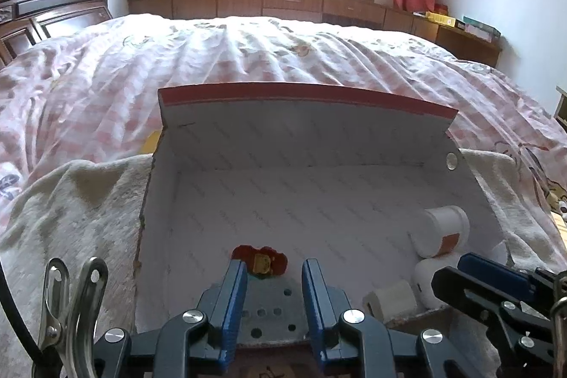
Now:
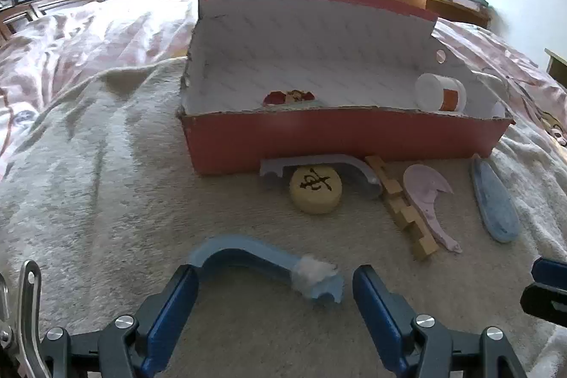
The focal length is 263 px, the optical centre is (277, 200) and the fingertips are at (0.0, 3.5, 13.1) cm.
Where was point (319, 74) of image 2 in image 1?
[303, 200]
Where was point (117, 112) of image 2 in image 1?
[87, 232]
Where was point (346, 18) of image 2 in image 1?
[343, 119]
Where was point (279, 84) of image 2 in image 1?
[253, 221]
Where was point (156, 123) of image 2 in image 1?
[123, 267]
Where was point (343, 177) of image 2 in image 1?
[298, 373]
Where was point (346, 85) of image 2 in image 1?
[333, 220]
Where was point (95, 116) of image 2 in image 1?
[66, 237]
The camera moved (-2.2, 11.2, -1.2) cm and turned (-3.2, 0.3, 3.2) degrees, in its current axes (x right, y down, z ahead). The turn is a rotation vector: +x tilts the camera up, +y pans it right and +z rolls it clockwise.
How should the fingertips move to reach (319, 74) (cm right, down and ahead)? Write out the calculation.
Match in image 1: (303, 200)
Lens distortion: too large to triangulate
Estimated depth ≈ 24.3 cm
Right of the camera ≈ 4.3 cm
Down from the camera ≈ -12.7 cm
Offset = (right, down, depth) - fingertips = (4.3, -12.7, 24.3) - (0.0, 3.5, 13.1) = (4.3, -16.2, 11.2) cm
Between the fingers? no
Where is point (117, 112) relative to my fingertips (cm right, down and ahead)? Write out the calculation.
Match in image 1: (87, 232)
Lens distortion: too large to triangulate
Estimated depth ≈ 20.3 cm
Right of the camera ≈ -14.8 cm
Down from the camera ≈ -8.2 cm
Offset = (right, down, depth) - fingertips = (-14.8, -8.2, 20.3) - (0.0, 3.5, 13.1) = (-14.8, -11.7, 7.2) cm
Between the fingers? no
